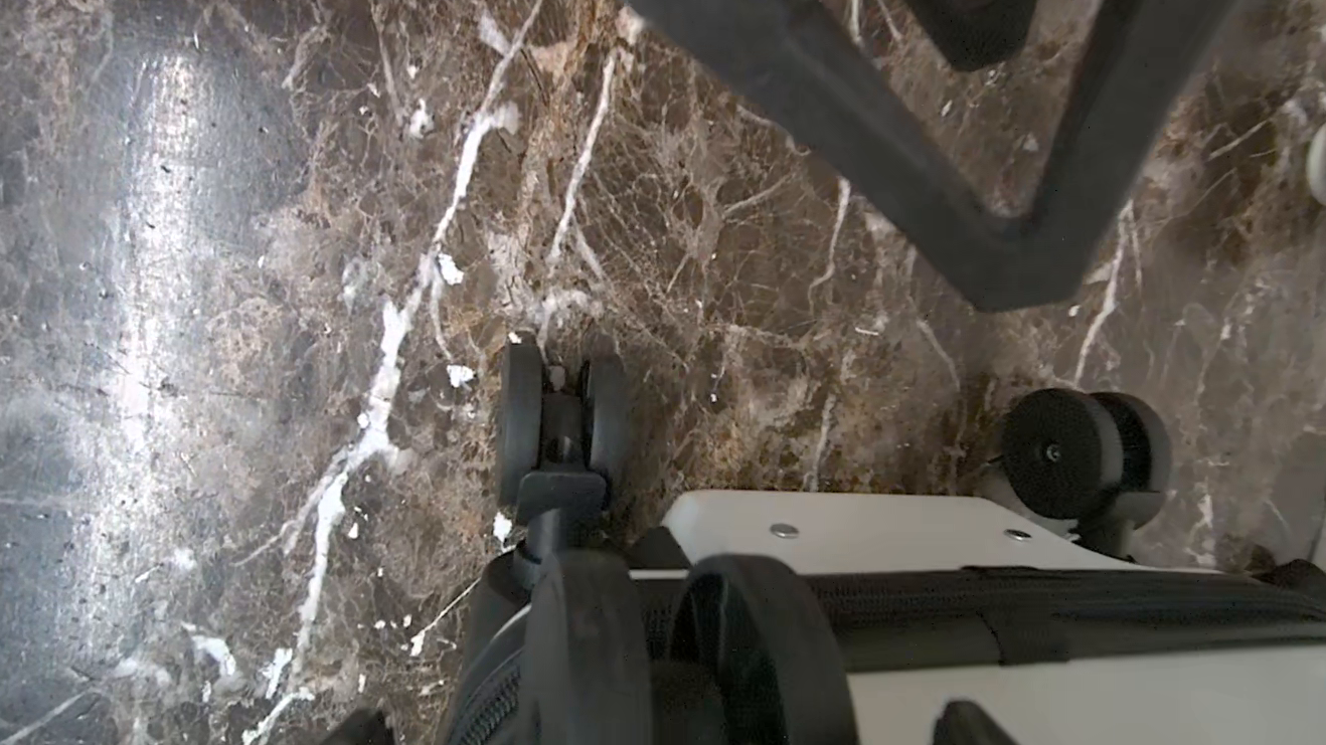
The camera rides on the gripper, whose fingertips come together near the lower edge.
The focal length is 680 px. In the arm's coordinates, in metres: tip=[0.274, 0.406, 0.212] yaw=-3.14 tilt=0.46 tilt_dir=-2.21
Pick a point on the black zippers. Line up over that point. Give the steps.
Black zippers: pixel (898, 604)
Where the gripper would land: (548, 473)
Gap right in the image: about 0.087 m
Gap up in the image: about -0.021 m
Image right, in the arm's axes = (cos(yaw), sin(yaw)) = (cos(-3.14), sin(-3.14)) = (-1.000, -0.002)
Image up, in the arm's axes = (-sin(yaw), cos(yaw)) = (0.002, -1.000)
Move = gap right * image right + gap up * image up = 0.087 * (-1.000, -0.002) + (-0.021) * (0.002, -1.000) = (-0.087, 0.021) m
Target = tip + move = (0.274, 0.406) + (-0.087, 0.021) = (0.187, 0.427) m
Distance to move = sqrt((-0.087)^2 + 0.021^2) = 0.089 m
Lined up already (within 0.02 m)? 0.089 >= 0.02, so no
